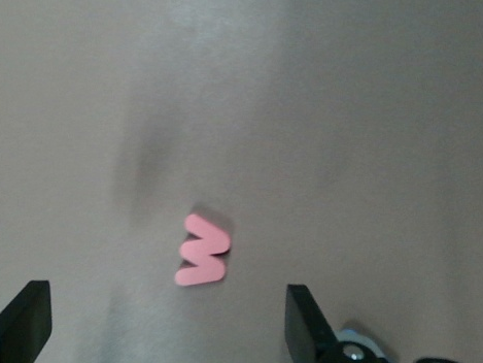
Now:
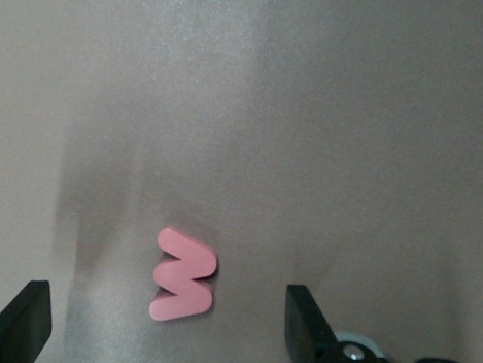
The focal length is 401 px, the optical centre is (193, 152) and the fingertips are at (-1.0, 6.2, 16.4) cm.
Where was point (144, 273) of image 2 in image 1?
[172, 249]
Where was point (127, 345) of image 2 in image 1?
[155, 305]
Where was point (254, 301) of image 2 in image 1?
[259, 274]
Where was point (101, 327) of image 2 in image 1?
[135, 290]
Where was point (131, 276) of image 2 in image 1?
[161, 251]
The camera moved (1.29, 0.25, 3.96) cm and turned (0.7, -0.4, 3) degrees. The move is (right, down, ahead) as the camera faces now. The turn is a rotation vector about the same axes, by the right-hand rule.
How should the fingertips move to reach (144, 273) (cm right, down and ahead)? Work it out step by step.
In image 1: (172, 249)
Lens distortion: small
With the camera's turn undone = (172, 249) rotated by (-0.7, 0.4, -3) degrees = (180, 255)
Disparity in x = 180 - 144 = 36 px
Pixels from centre = 180 - 193 = -13 px
Depth = (focal length * move right - pixels from centre * move ahead) / disparity = (401 * 1.29 - (-13) * 3.96) / 36 = (517.29 - (-51.48)) / 36 = 568.77 / 36 = 15.8 cm
Right of the camera = (x - centre x) * depth / focal length = (144 - 193) * 15.8 / 401 = -1.9 cm
Down from the camera = (y - centre y) * depth / focal length = (273 - 152) * 15.8 / 401 = 4.8 cm
From the fingertips = (right, down, depth) - fingertips = (-1.9, 4.8, 15.8) - (-1.0, 6.2, 16.4) = (-0.9, -1.4, -0.6) cm
Is that point where the fingertips would close? maybe
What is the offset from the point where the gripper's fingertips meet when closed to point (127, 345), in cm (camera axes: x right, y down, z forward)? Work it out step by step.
In image 1: (155, 305)
Lens distortion: small
With the camera's turn undone = (155, 305) rotated by (-0.7, 0.4, -3) degrees = (166, 312)
Disparity in x = 166 - 127 = 39 px
Pixels from centre = 166 - 193 = -27 px
Depth = (focal length * move right - pixels from centre * move ahead) / disparity = (401 * 1.29 - (-27) * 3.96) / 39 = (517.29 - (-106.92)) / 39 = 624.21 / 39 = 16.0 cm
Right of the camera = (x - centre x) * depth / focal length = (127 - 193) * 16.0 / 401 = -2.6 cm
Down from the camera = (y - centre y) * depth / focal length = (345 - 152) * 16.0 / 401 = 7.7 cm
From the fingertips = (right, down, depth) - fingertips = (-2.6, 7.7, 16.0) - (-1.0, 6.2, 16.4) = (-1.6, 1.5, -0.4) cm
Is that point where the fingertips would close? maybe
